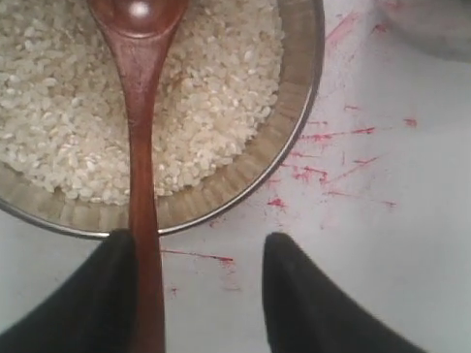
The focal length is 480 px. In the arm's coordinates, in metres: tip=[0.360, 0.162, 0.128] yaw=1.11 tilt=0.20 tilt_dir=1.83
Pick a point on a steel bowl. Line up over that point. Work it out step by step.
Steel bowl: at (276, 133)
Going straight down, the gripper lands at: (168, 195)
Offset right in the image ≈ 0.040 m
Offset up in the image ≈ 0.028 m
Image right, in the arm's axes = (cos(yaw), sin(yaw)) = (cos(1.11), sin(1.11)) = (0.445, 0.896)
Image up, in the arm's axes = (-sin(yaw), cos(yaw)) = (-0.896, 0.445)
Move = offset right × image right + offset up × image up = 0.040 × (0.445, 0.896) + 0.028 × (-0.896, 0.445) = (-0.007, 0.048) m
Goal = tip + move = (0.360, 0.162) + (-0.007, 0.048) = (0.353, 0.210) m
Distance to move = √((-0.007)² + 0.048²) = 0.049 m
Lined up before moving (within 0.02 m)? 0.049 ≥ 0.02, so no
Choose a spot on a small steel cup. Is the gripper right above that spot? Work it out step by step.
Small steel cup: at (444, 8)
Going straight down, the gripper lands at: (168, 195)
Offset right in the image ≈ 0.104 m
Offset up in the image ≈ 0.075 m
Image right, in the arm's axes = (cos(yaw), sin(yaw)) = (cos(1.11), sin(1.11)) = (0.445, 0.896)
Image up, in the arm's axes = (-sin(yaw), cos(yaw)) = (-0.896, 0.445)
Move = offset right × image right + offset up × image up = 0.104 × (0.445, 0.896) + 0.075 × (-0.896, 0.445) = (-0.021, 0.127) m
Goal = tip + move = (0.360, 0.162) + (-0.021, 0.127) = (0.339, 0.289) m
Distance to move = √((-0.021)² + 0.127²) = 0.129 m
Lined up (within 0.02 m)? 0.129 ≥ 0.02, so no
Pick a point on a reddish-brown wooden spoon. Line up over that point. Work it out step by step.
Reddish-brown wooden spoon: at (141, 142)
Going straight down, the gripper lands at: (168, 195)
Offset right in the image ≈ -0.011 m
Offset up in the image ≈ 0.025 m
Image right, in the arm's axes = (cos(yaw), sin(yaw)) = (cos(1.11), sin(1.11)) = (0.445, 0.896)
Image up, in the arm's axes = (-sin(yaw), cos(yaw)) = (-0.896, 0.445)
Move = offset right × image right + offset up × image up = -0.011 × (0.445, 0.896) + 0.025 × (-0.896, 0.445) = (-0.027, 0.001) m
Goal = tip + move = (0.360, 0.162) + (-0.027, 0.001) = (0.333, 0.163) m
Distance to move = √((-0.027)² + 0.001²) = 0.027 m
Lined up before moving (within 0.02 m)? 0.027 ≥ 0.02, so no
